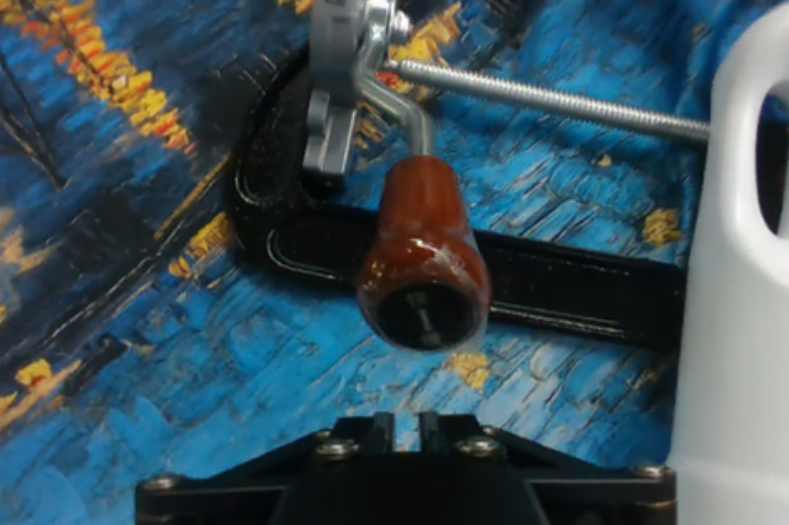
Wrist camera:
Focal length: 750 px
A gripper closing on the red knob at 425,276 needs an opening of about 3.2 cm.
